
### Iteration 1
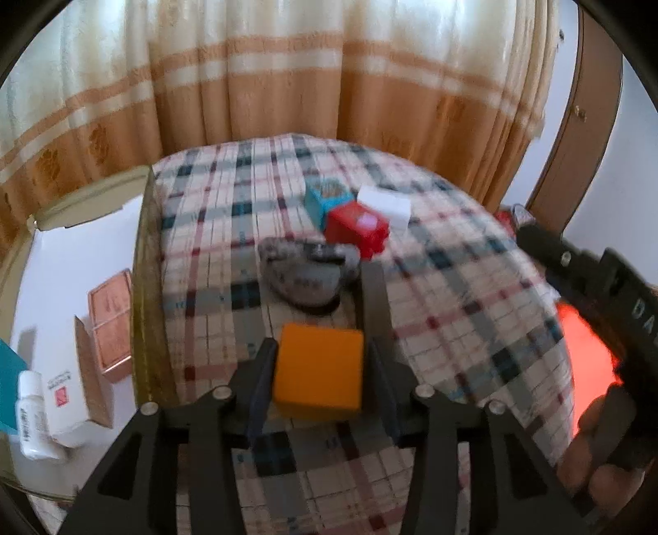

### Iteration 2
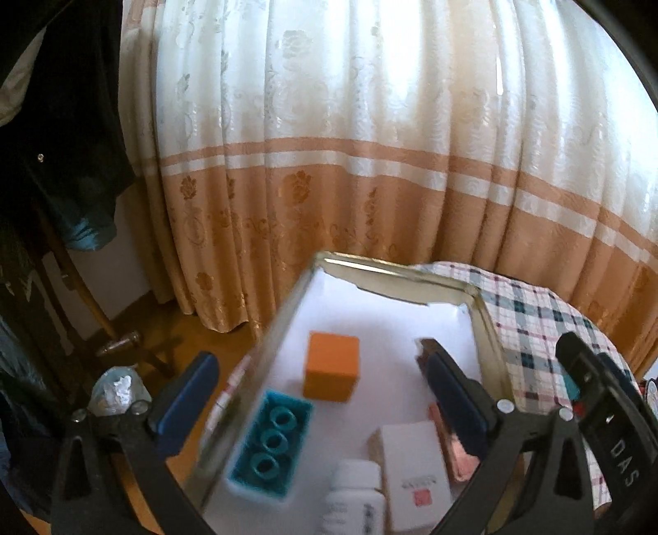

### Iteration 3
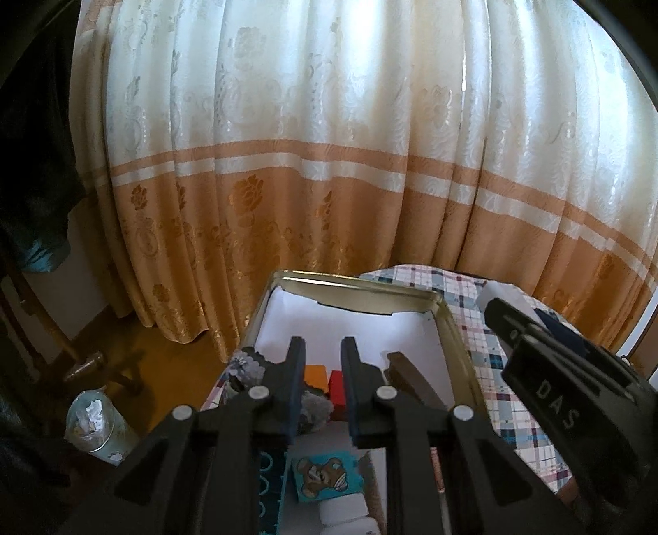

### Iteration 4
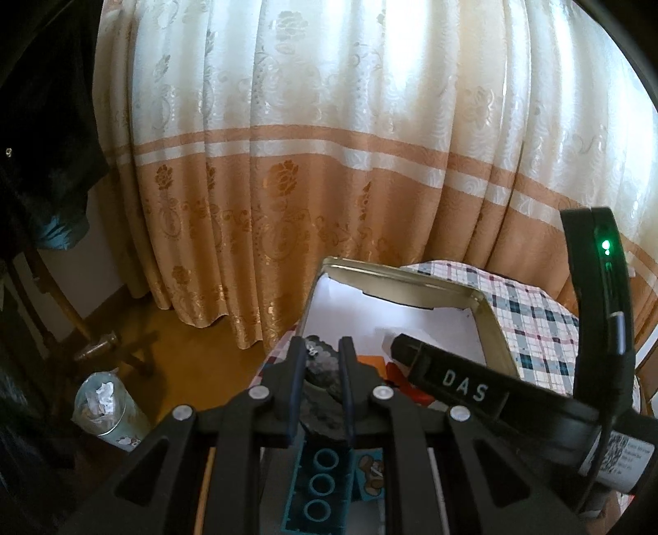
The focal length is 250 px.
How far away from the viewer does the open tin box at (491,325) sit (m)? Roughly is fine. about 0.22 metres
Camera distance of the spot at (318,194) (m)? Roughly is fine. about 0.54 metres
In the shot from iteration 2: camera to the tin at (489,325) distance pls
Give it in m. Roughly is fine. about 0.21 metres
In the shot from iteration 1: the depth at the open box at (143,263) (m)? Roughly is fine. about 0.13 metres
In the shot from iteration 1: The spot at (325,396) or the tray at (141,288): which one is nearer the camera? the spot at (325,396)
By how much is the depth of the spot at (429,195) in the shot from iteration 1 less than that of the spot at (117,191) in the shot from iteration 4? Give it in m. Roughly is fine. 0.39 metres
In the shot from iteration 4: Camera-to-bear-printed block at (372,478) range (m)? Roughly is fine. about 0.11 metres
